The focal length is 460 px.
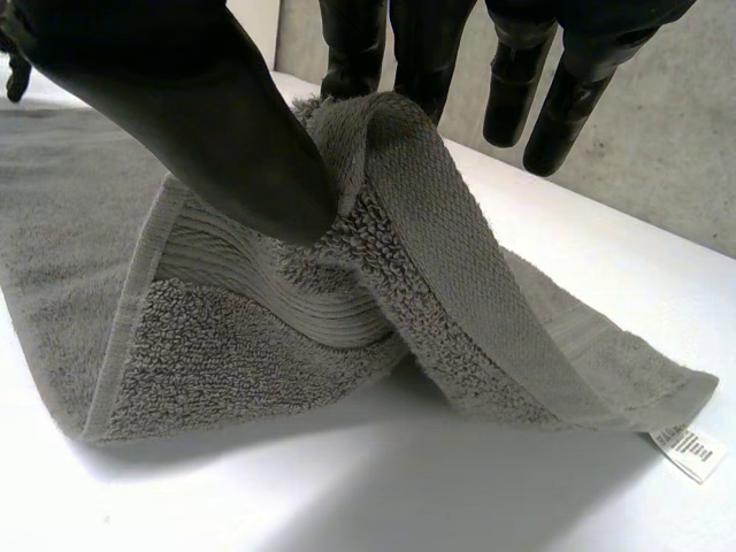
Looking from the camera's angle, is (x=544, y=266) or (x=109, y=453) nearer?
(x=109, y=453)

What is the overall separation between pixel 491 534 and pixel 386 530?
4.6 centimetres

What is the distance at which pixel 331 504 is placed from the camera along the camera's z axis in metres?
0.19

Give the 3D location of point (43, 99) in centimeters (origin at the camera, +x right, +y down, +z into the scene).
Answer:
(-40.6, -21.9, 56.8)

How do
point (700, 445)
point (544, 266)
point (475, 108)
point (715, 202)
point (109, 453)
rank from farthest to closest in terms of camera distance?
point (475, 108), point (715, 202), point (544, 266), point (700, 445), point (109, 453)

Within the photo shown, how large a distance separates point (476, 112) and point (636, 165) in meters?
0.28

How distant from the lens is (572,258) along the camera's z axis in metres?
0.48

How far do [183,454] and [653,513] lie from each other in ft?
0.72

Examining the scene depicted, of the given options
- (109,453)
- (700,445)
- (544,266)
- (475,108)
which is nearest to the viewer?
(109,453)

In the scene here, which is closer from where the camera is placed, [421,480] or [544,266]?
[421,480]

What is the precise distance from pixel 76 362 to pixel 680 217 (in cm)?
72.4

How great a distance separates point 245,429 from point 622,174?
67.0 cm

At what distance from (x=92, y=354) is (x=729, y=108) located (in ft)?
2.39

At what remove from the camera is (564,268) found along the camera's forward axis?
17.66 inches

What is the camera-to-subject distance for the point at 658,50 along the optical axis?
23.50 inches

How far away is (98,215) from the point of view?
34.6 centimetres

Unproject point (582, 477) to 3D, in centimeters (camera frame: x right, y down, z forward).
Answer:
(10.9, 10.3, 22.4)

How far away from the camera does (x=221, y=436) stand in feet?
0.65

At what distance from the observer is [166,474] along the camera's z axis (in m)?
0.18

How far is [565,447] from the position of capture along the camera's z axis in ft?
0.78

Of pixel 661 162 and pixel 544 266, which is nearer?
pixel 544 266

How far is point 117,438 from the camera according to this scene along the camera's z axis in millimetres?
178

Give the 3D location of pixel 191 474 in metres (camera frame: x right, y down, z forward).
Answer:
(-0.071, 0.084, 0.186)
